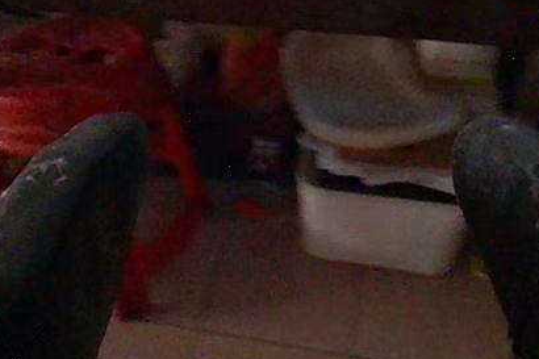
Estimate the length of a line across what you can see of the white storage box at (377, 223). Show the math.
Actual size ~ 29.6 cm
Edge pixels: (298, 199), (460, 248)
Apparent size = sqrt((460 - 298)**2 + (248 - 199)**2) = 169 px
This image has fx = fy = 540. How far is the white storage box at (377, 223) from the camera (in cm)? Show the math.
Distance from the camera = focal length * actual size / apparent size = 540 * 29.6 / 169 = 94.6 cm
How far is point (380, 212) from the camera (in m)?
0.898
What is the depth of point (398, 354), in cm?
87.6
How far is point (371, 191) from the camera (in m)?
0.891
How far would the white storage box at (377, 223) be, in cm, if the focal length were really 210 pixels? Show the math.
Distance from the camera = focal length * actual size / apparent size = 210 * 29.6 / 169 = 36.8 cm
